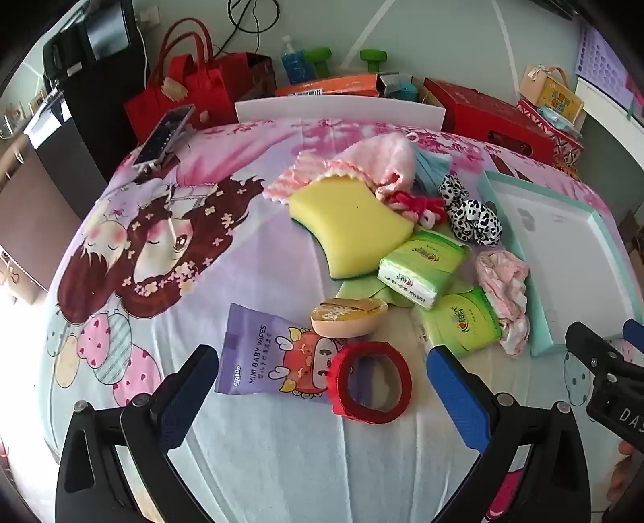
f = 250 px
Is the yellow sponge located at column 348, row 221 nearer to the camera than the orange box located at column 334, row 85, or the other way round? the yellow sponge
Now determine: the purple wipes pack located at column 266, row 354 or the smartphone located at column 165, row 137, which is farther from the camera? the smartphone
How far from the camera would you say the pink scrunchie located at column 505, row 296 is, in cm? 15.0 centimetres
Is the black-and-white scrunchie located at column 469, row 215 nearer to the camera than the peach puff located at column 348, row 317, or the other way round? the peach puff
how far the yellow sponge located at column 348, row 221 from the peach puff located at column 348, row 317
Report lengths in cm. 8.1 centimetres
